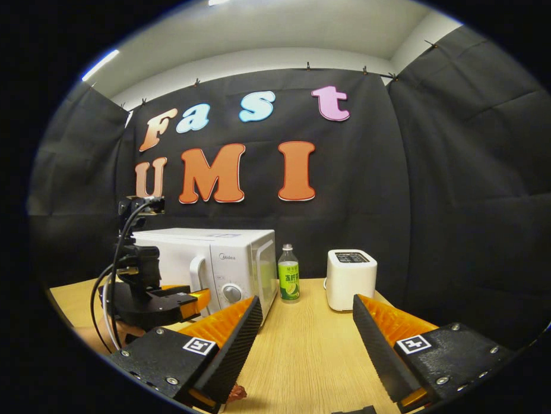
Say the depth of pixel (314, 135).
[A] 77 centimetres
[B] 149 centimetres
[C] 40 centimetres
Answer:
A
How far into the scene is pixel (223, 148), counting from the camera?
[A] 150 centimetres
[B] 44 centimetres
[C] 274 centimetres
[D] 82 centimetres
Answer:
D
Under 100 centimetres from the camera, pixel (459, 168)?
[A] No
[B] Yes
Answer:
B
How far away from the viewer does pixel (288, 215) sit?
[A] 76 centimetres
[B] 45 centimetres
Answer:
A
